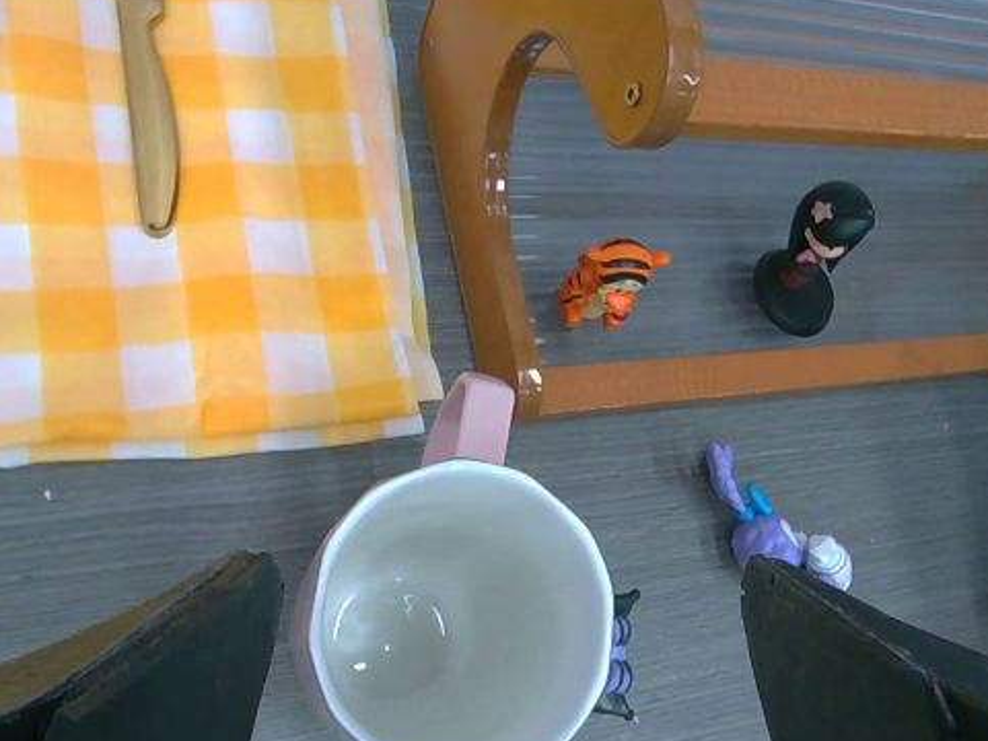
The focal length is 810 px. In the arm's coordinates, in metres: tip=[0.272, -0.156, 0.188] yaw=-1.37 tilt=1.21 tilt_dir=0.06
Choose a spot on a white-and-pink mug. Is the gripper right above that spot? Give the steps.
White-and-pink mug: pixel (466, 620)
Where the gripper would land: (357, 645)
Error right in the image ~ 0.037 m
Error up in the image ~ 0.009 m
Image right, in the arm's axes = (cos(yaw), sin(yaw)) = (cos(-1.37), sin(-1.37)) = (0.199, -0.980)
Image up, in the arm's axes = (-sin(yaw), cos(yaw)) = (0.980, 0.199)
Move = error right * image right + error up * image up = 0.037 * (0.199, -0.980) + 0.009 * (0.980, 0.199) = (0.016, -0.034) m
New position = tip + move = (0.272, -0.156) + (0.016, -0.034) = (0.288, -0.190) m
Length of the move = sqrt(0.016**2 + (-0.034)**2) = 0.038 m
Lined up (within 0.02 m)? 0.038 >= 0.02, so no
